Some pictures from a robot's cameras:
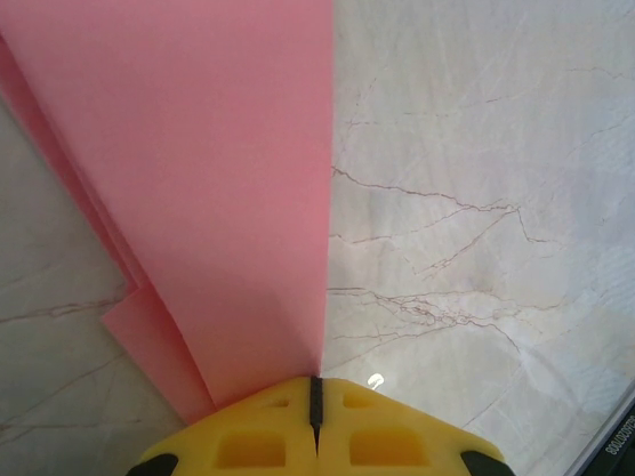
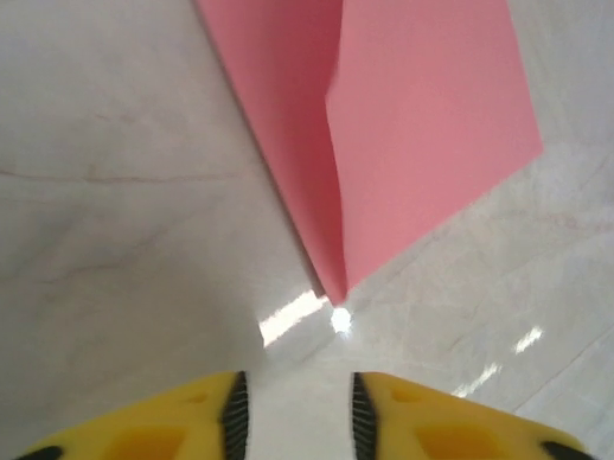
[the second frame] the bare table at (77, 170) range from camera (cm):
8.8
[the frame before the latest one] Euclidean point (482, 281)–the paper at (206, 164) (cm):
9.6
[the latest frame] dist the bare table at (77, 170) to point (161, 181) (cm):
1.6
